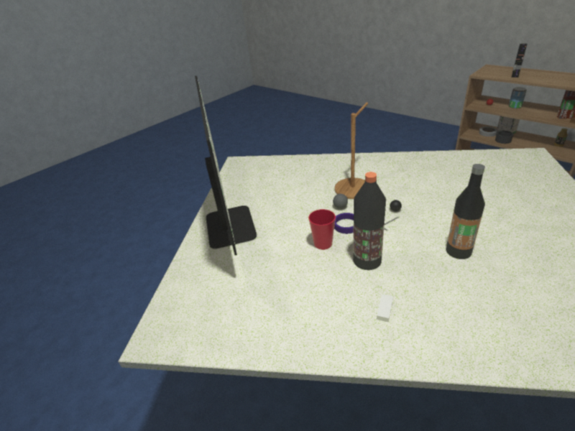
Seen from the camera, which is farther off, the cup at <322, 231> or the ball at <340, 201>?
The ball
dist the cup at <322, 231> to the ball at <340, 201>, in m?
0.24 m
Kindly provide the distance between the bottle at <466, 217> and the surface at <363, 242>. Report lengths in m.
0.29 m
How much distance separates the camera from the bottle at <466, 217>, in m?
1.04 m
